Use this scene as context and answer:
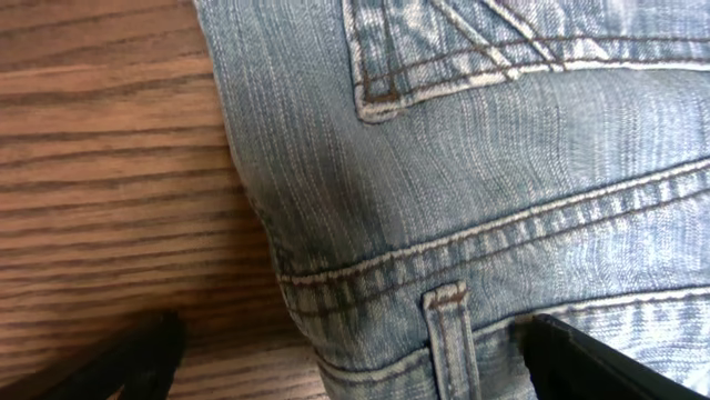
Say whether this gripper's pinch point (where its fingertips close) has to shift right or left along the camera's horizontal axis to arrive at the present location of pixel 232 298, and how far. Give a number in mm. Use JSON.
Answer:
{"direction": "left", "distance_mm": 33}

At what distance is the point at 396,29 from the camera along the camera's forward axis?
9.4 cm

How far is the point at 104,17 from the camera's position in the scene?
0.292 feet

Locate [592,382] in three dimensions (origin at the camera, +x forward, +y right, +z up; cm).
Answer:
(7.0, 4.6, -3.6)

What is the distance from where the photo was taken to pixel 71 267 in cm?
9.3

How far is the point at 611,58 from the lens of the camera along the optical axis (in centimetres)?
9.8

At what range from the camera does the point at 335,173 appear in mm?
91

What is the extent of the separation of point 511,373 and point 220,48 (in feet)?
0.38

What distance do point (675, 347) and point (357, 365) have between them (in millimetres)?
91

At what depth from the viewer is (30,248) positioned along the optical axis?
0.09m

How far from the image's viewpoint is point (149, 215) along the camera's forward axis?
94mm

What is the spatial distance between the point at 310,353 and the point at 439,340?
1.44 inches

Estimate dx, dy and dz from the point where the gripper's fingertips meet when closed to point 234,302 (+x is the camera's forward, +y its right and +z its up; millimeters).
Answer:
(2, -32, 6)

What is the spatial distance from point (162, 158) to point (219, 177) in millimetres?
15

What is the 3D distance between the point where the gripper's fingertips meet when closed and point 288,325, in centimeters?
1.9

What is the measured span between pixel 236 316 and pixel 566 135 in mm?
100

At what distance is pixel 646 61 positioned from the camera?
0.10 m

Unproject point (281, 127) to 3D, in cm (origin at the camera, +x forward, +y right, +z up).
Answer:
(9.2, -1.9, 1.9)

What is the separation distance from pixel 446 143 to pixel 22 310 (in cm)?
11.8

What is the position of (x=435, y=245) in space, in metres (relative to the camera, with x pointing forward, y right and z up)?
(0.091, 0.020, -0.011)

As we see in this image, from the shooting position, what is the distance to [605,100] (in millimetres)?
94
